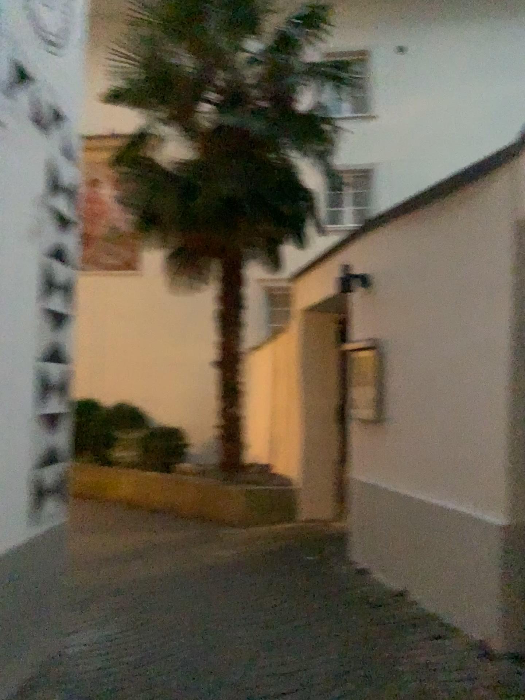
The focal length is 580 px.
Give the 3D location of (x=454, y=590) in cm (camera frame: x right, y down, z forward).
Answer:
(101, 130, 306)

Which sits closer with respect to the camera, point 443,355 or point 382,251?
point 443,355

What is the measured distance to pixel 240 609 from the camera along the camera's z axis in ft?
11.4

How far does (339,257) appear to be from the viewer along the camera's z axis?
15.7 ft

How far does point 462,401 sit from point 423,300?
29.0 inches

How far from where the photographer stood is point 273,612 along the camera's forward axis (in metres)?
3.41

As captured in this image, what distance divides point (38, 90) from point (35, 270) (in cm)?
85

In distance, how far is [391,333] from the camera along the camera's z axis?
155 inches

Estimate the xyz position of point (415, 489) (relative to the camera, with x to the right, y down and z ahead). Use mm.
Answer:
(940, 896, 3564)

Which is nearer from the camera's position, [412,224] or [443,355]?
[443,355]

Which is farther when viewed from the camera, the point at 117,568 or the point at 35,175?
the point at 117,568

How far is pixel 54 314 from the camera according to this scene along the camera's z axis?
3.17 metres

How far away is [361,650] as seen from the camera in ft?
9.42

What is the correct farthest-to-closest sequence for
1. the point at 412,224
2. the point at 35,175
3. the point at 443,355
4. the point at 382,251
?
the point at 382,251 > the point at 412,224 > the point at 443,355 > the point at 35,175

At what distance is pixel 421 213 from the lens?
146 inches

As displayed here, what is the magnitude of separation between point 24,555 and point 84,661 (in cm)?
59

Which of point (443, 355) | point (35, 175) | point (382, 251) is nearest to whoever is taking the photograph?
point (35, 175)

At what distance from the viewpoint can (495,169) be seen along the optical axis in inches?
120

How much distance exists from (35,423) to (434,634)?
227 cm

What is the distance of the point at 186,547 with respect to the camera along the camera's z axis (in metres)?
4.97

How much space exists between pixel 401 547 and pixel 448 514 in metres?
0.56

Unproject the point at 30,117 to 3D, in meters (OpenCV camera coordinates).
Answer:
(-1.05, -1.02, 2.65)

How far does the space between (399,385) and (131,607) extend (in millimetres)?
2154
